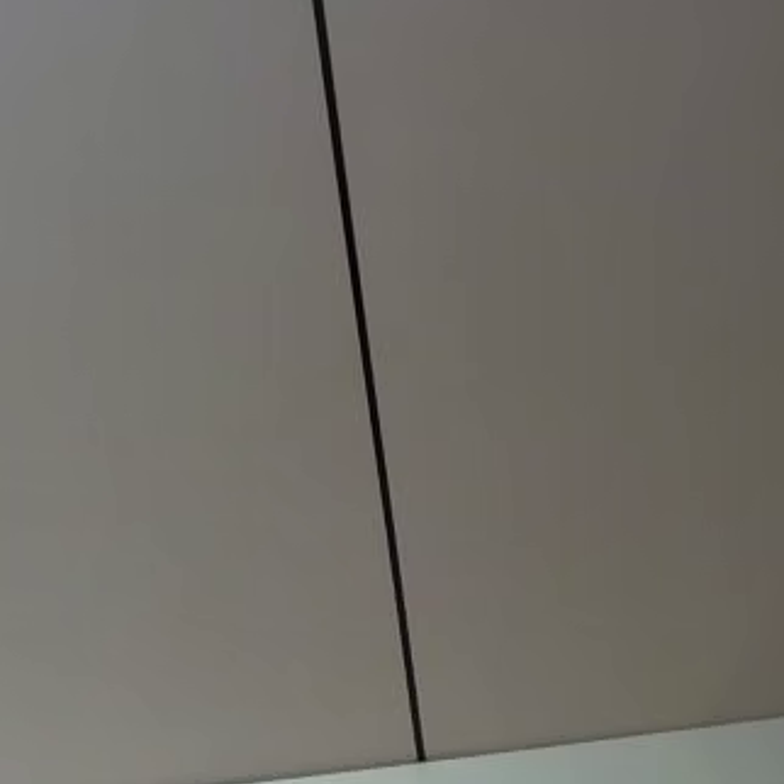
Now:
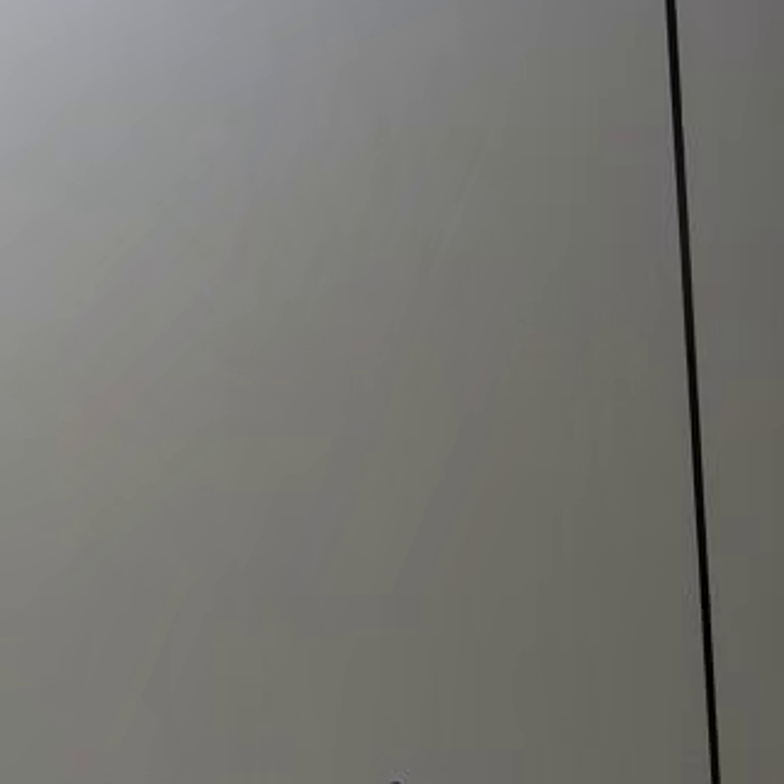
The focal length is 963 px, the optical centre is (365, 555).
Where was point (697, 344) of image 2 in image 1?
out of view
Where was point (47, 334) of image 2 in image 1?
out of view
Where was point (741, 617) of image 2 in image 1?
[377, 164]
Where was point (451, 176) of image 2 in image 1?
out of view
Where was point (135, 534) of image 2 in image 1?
out of view
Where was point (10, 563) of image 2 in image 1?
out of view
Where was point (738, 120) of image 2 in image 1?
out of view
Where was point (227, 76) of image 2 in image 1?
out of view
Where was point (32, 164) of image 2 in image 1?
out of view
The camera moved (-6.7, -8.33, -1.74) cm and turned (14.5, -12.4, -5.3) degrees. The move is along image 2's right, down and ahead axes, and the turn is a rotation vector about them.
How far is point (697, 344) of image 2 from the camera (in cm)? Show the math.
Same point in image 1: out of view, so can't triangulate
Depth by eye ≈ 42.5 cm
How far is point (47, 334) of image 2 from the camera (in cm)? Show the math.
Same point in image 1: out of view, so can't triangulate
Depth by eye ≈ 49.6 cm
